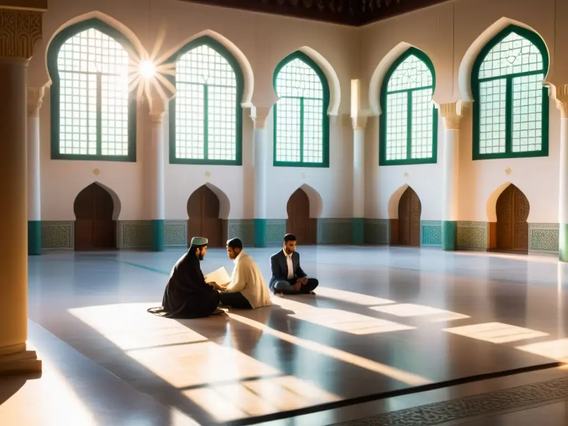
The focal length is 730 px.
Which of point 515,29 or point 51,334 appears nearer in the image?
point 51,334

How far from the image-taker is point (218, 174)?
63.0 feet

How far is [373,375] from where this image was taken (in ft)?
17.6

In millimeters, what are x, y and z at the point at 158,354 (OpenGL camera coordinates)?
(-1040, -1173, -6082)

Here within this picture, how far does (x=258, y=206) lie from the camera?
19.5m

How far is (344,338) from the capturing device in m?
6.83

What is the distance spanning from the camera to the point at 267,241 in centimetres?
1997

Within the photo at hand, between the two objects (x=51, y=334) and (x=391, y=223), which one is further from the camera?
(x=391, y=223)

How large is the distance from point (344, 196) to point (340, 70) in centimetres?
354

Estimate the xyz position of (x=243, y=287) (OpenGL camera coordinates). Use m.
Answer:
(-0.48, -0.86, -8.57)

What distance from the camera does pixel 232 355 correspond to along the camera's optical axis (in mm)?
6027

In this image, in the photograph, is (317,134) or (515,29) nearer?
(515,29)

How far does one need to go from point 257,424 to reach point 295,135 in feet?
54.1

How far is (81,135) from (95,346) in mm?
12066

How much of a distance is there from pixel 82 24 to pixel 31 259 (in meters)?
5.81

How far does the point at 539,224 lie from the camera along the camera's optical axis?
55.1 ft

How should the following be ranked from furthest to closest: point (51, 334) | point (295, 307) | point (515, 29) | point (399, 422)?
point (515, 29)
point (295, 307)
point (51, 334)
point (399, 422)

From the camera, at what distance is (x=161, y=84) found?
18.0 metres

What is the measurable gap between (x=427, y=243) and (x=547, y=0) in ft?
22.3

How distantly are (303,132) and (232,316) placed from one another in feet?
42.2

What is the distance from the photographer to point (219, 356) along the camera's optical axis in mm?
5984

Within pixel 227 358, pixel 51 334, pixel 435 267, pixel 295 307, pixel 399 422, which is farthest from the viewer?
pixel 435 267

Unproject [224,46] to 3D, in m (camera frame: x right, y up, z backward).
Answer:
(-1.54, 4.32, -19.11)
